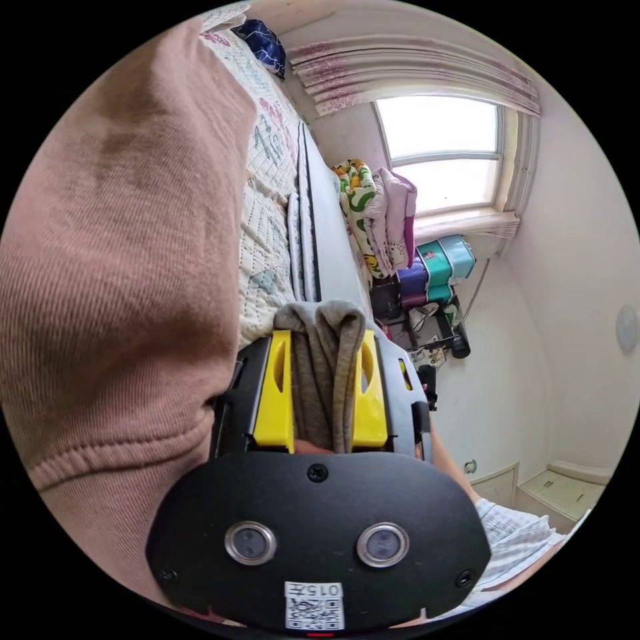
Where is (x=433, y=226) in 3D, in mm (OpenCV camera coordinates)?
(1576, -1416, 2159)

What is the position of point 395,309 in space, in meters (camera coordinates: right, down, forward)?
(1.165, -0.266, 2.844)

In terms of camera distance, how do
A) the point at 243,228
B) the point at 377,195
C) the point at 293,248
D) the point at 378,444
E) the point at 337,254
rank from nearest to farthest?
the point at 378,444 → the point at 243,228 → the point at 293,248 → the point at 337,254 → the point at 377,195

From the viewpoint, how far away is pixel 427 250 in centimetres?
230.2

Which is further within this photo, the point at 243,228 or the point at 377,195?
the point at 377,195

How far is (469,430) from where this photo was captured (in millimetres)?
2094

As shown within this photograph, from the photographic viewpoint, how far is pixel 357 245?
1.564 m

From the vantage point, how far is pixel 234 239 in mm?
96

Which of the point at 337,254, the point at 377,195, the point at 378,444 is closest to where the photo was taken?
the point at 378,444

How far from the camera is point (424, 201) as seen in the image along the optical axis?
214.7 cm

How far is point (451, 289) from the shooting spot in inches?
97.12

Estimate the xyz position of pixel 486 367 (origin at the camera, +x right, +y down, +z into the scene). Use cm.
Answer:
(268.3, 67.1, 231.0)

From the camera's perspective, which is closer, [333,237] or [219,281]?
[219,281]

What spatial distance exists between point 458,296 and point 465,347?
3.362ft

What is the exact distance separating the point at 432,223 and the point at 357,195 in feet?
5.748

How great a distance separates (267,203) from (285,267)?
10.9 cm

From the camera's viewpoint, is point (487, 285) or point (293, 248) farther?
point (487, 285)

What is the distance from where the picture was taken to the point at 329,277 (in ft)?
1.180

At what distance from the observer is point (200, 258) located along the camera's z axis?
0.210 feet

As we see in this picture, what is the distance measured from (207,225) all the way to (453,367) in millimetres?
3387

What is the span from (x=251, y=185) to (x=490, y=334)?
12.256 feet

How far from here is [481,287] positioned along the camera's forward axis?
2711 mm

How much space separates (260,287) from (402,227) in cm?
165.5
